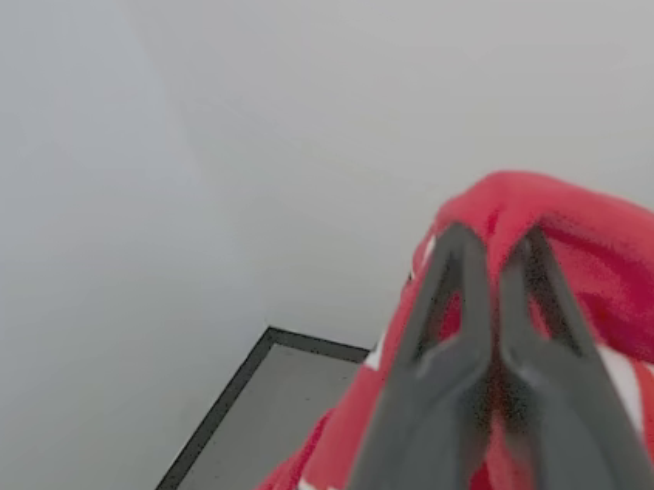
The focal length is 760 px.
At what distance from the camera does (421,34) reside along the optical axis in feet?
1.545

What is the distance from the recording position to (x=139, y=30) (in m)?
0.605

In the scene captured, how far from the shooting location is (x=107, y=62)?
0.600 meters

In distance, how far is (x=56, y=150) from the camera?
594 mm

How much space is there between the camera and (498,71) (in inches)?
18.04

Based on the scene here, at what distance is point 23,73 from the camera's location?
1.847 feet

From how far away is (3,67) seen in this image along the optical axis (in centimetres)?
55.5
